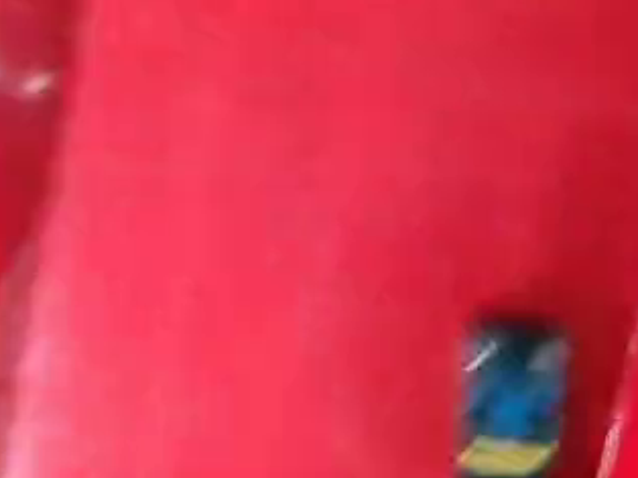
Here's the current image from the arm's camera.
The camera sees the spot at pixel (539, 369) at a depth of 22.6 centimeters.
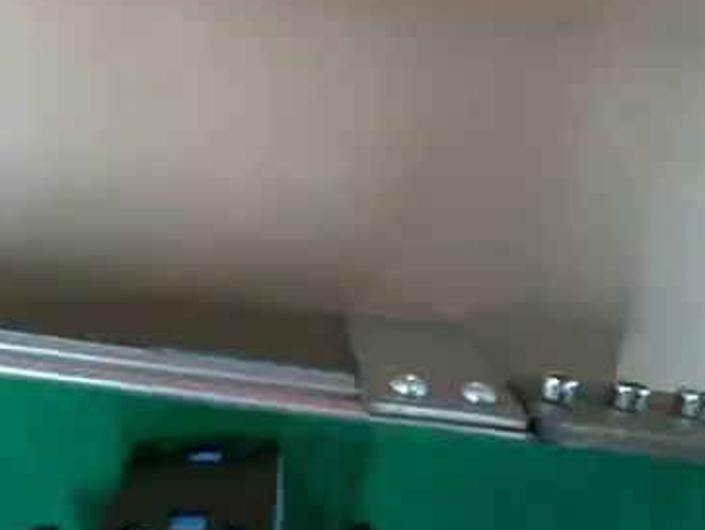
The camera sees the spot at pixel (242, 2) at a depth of 19.9 centimeters.
